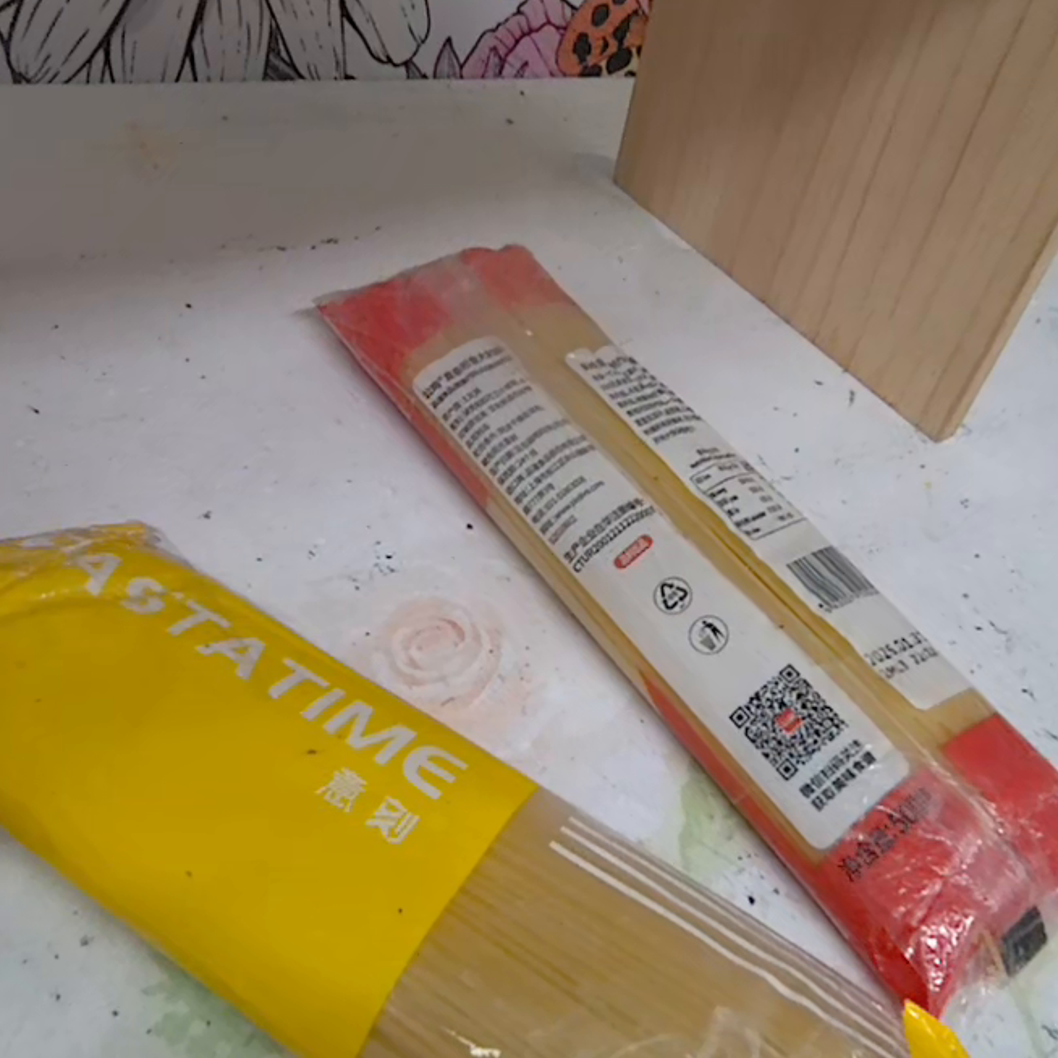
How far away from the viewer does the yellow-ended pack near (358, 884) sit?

22.7 cm

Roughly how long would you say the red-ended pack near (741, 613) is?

28.1 cm

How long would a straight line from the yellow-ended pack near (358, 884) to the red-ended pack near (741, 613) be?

13.3 cm

